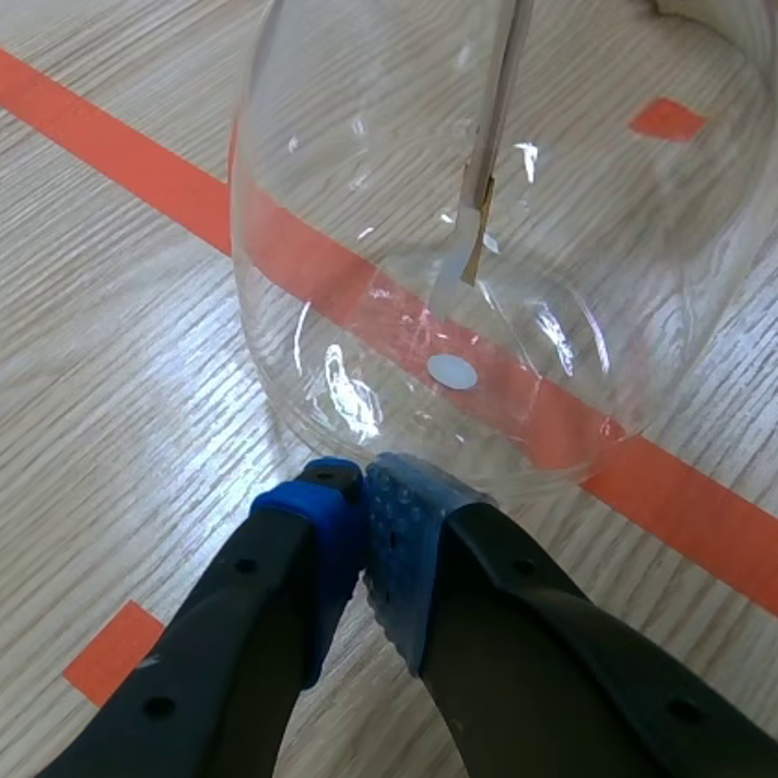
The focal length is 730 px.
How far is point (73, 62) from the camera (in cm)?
24.6
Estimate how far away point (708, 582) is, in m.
0.143
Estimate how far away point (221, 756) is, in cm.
6.4
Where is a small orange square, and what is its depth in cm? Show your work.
Location: (664, 119)
Edge pixels: (640, 113), (701, 128)
Apparent size = sqrt((701 - 640)**2 + (128 - 113)**2) = 63 px
Physical size ~ 1.8 cm
Distance = focal length * physical size / apparent size = 730 * 1.8 / 63 = 20.9 cm
